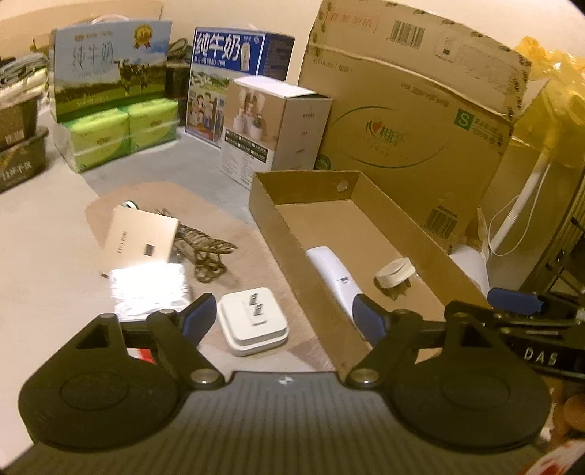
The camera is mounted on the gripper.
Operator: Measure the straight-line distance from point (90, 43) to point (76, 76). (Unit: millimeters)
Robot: It's about 71mm.
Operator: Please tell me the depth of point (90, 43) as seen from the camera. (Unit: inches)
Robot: 12.7in, roughly.
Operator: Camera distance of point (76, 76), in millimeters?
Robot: Its depth is about 345mm.
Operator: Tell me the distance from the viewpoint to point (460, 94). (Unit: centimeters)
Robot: Roughly 32.1cm.
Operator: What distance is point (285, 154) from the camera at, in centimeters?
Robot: The camera is 43.2cm from point (285, 154).
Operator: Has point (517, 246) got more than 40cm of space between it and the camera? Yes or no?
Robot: Yes
